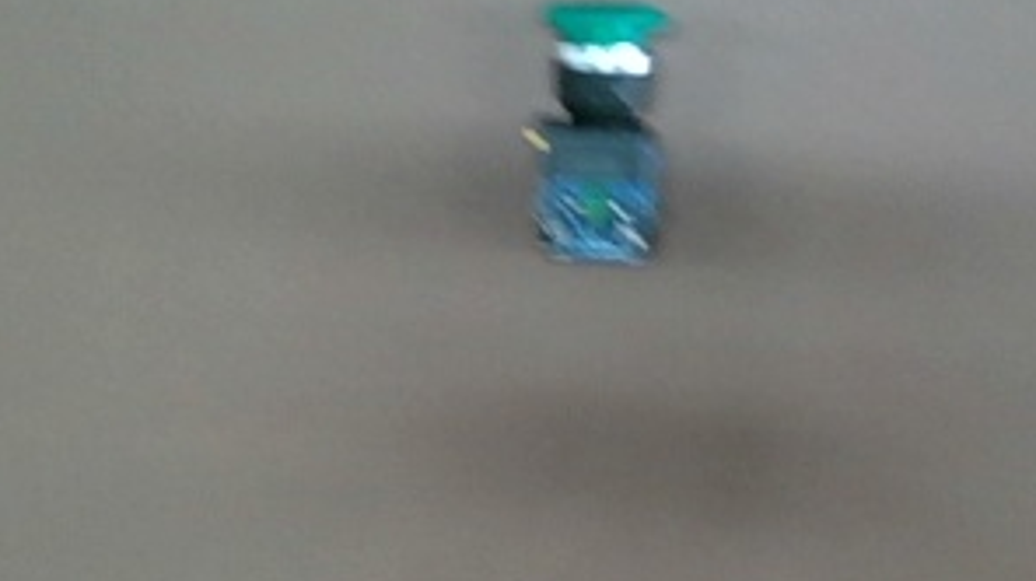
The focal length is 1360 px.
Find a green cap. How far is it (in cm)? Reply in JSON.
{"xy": [579, 19], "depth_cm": 40.8}
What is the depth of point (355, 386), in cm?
45.8
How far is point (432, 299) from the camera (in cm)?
45.2
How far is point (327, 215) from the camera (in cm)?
44.8
